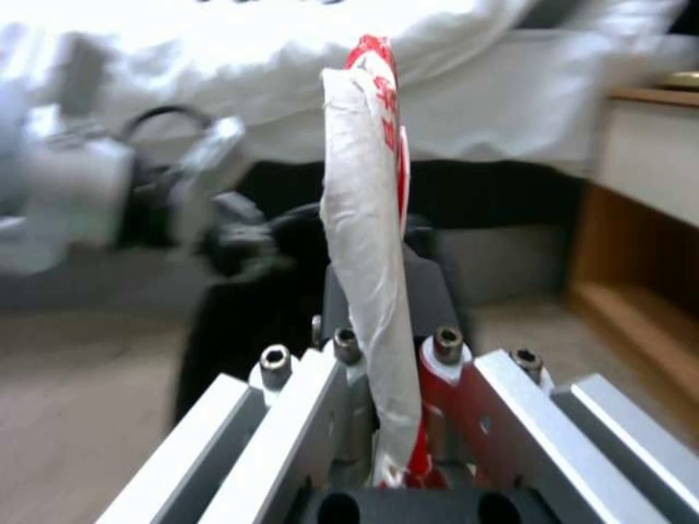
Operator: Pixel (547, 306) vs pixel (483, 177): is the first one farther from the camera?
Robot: Yes
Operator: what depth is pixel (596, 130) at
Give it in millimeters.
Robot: Close to 795 millimeters.
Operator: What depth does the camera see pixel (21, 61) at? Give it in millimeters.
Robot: Estimated at 608 millimeters.
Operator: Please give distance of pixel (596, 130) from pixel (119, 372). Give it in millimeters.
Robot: 1090 millimeters or so.
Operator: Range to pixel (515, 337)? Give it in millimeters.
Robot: The depth is 847 millimeters.
